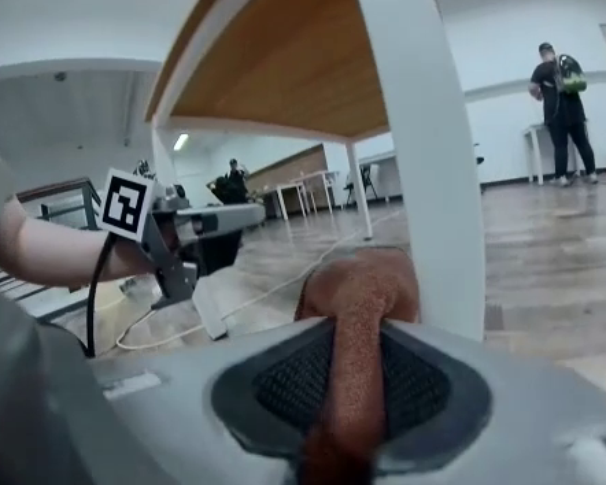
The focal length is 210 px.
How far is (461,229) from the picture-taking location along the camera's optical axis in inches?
4.09

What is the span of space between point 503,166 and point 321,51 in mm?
3167

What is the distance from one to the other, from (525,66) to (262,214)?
145.32 inches

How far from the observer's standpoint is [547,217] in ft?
2.172

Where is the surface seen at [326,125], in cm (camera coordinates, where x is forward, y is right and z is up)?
(96.8, 10.2, 60.5)

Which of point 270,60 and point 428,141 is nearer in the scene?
point 428,141

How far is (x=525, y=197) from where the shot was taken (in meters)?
1.129

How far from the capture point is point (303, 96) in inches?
24.84

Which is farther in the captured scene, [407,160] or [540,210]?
[540,210]

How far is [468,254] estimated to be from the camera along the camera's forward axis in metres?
0.106

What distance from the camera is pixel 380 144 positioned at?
3.119 m

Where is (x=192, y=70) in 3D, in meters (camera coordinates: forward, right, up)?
(0.340, -0.252, 0.339)

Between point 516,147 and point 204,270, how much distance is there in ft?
11.534

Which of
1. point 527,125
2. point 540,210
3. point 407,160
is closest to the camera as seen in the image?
point 407,160

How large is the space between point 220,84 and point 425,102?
0.593 meters

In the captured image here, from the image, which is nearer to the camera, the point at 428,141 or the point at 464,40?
the point at 428,141

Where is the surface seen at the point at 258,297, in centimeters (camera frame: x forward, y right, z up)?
(94.9, -20.3, -24.8)

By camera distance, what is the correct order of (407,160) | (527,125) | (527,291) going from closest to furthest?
1. (407,160)
2. (527,291)
3. (527,125)

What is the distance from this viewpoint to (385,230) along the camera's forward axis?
1487 mm

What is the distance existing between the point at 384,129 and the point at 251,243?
188.9cm

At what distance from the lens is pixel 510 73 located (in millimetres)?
1269

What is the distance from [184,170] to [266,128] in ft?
20.103

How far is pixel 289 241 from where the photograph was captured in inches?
79.07
